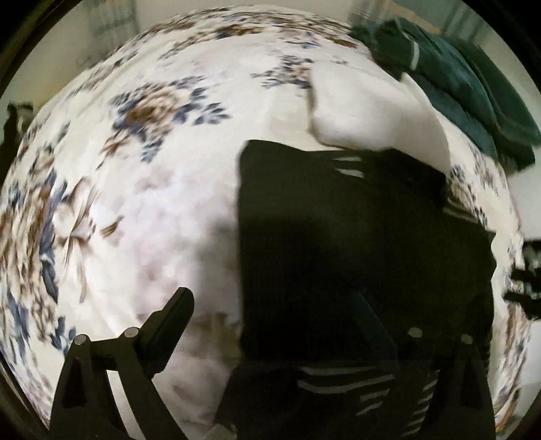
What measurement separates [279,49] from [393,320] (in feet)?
1.87

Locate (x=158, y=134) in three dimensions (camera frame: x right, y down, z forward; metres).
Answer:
(-0.151, -0.124, 0.231)

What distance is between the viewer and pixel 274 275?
7.16 inches

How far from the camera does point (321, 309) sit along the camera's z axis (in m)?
0.17

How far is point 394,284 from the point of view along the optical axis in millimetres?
195

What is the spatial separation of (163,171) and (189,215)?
0.224 ft

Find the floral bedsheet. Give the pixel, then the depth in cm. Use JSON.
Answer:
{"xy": [152, 169], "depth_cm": 21.1}

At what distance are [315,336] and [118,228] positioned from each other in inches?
8.92

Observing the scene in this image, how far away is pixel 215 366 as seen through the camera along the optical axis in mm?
152

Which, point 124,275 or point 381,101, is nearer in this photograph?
point 124,275

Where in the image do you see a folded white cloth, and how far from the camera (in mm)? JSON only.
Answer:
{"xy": [372, 112], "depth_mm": 227}

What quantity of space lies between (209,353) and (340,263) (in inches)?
5.92

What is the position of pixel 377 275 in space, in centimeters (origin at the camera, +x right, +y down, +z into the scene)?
(11.4, 5.1, 19.5)

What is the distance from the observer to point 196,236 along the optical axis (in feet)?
0.64

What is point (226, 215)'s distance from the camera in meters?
0.21

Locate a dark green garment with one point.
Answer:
(473, 94)

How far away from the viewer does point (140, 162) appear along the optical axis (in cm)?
21.2

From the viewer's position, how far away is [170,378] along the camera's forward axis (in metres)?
0.14
